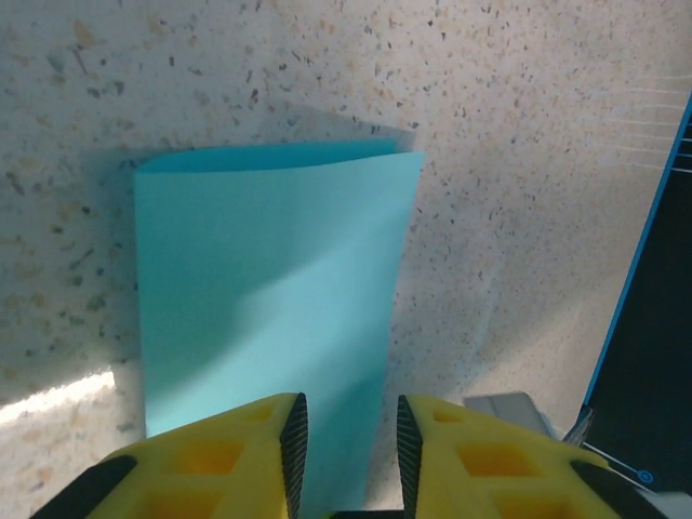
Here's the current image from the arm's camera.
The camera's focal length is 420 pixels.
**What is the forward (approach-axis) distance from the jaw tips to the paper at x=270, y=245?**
~3.9 cm

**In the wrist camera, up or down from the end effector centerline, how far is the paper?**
2.2 cm up

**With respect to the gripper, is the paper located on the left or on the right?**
left

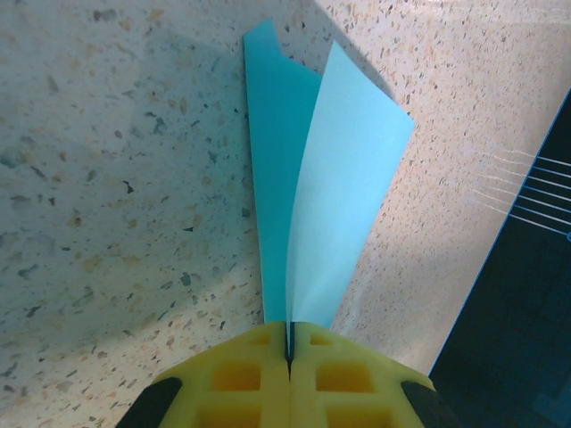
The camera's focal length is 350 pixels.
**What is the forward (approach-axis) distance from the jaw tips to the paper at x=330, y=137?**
~5.2 cm

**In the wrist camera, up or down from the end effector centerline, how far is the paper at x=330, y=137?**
4.2 cm up

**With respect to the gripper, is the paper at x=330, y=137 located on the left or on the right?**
right

